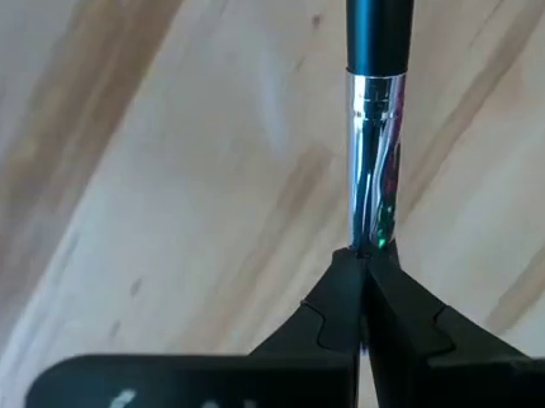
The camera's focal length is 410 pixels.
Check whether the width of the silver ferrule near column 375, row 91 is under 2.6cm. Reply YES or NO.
YES
